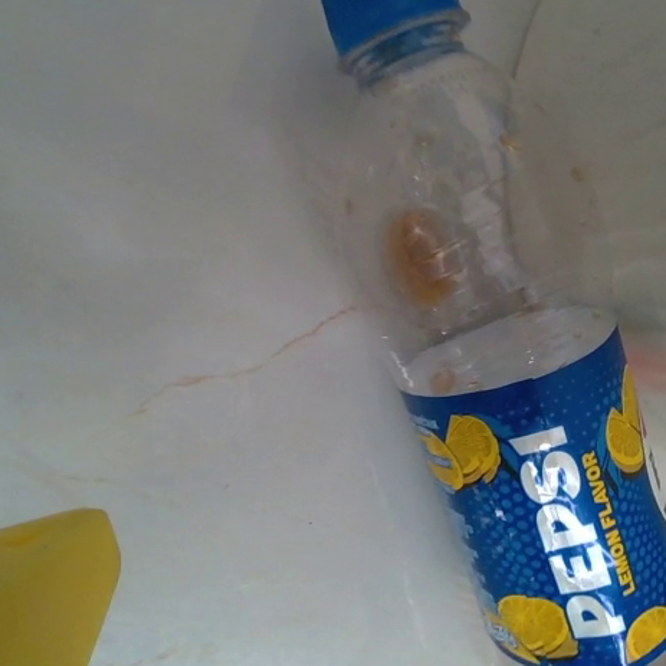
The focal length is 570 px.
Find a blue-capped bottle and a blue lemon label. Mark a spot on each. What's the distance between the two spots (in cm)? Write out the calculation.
Blue-capped bottle: at (468, 232), depth ≈ 12.8 cm
Blue lemon label: at (541, 463), depth ≈ 12.2 cm
Offset across the image ≈ 5.3 cm
Depth offset = 12.8 - 12.2 = 0.6 cm
Straight-line distance = sqrt(offset across the image^2 + depth offset^2) = sqrt(5.3^2 + 0.6^2) = 5.3 cm
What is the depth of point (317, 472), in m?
0.16
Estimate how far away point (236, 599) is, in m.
0.15
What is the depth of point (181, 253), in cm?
14.1
